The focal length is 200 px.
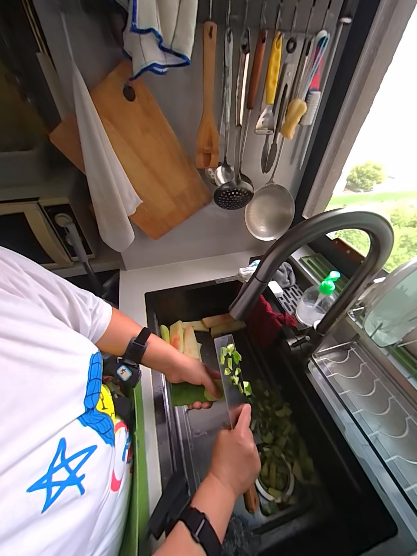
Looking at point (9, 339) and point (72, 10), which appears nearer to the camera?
point (9, 339)

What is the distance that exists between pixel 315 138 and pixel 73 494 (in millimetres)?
902

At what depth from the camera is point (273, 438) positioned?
575mm

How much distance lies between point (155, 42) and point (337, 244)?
62.5cm

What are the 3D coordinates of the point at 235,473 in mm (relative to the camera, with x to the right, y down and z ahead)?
(46, 329, 342)

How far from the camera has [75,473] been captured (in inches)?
7.96

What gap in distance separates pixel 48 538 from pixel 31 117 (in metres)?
1.023

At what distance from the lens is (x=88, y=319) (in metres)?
0.377

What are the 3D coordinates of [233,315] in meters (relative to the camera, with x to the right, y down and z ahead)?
(0.044, 0.066, 0.358)

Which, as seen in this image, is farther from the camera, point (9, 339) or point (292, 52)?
point (292, 52)

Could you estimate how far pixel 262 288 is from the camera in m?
0.313

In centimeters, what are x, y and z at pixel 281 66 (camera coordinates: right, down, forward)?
(16.2, -46.8, 45.2)

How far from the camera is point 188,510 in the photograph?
300 mm

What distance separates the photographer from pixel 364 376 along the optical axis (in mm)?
474

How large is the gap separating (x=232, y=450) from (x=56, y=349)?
1.095 ft

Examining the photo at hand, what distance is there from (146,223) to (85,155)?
216mm

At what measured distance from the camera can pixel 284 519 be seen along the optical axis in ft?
1.559

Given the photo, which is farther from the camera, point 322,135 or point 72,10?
point 322,135

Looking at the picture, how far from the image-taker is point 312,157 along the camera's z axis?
0.665 meters

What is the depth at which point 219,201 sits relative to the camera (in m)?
0.596

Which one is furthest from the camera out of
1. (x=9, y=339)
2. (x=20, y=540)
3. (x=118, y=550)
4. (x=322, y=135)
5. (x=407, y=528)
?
(x=322, y=135)

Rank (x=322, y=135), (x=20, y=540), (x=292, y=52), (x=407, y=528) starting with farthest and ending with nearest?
(x=322, y=135) > (x=292, y=52) > (x=407, y=528) > (x=20, y=540)

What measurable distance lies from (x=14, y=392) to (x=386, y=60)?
1.043 metres
